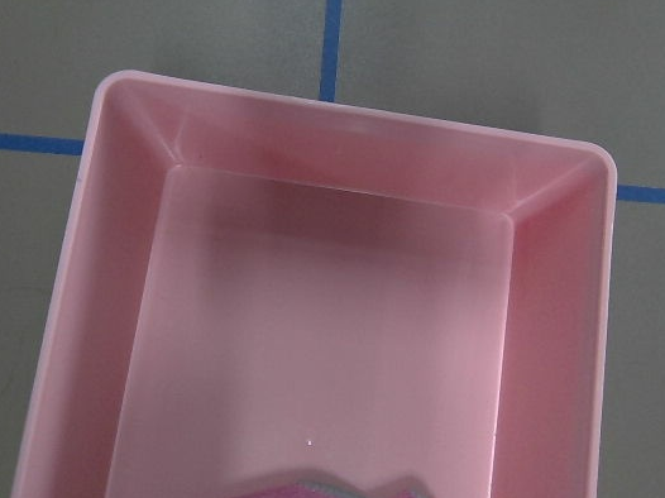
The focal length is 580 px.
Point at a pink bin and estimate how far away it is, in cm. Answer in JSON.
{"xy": [353, 297], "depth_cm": 36.0}
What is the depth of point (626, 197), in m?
0.383
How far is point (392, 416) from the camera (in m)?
0.352
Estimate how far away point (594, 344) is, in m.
0.269
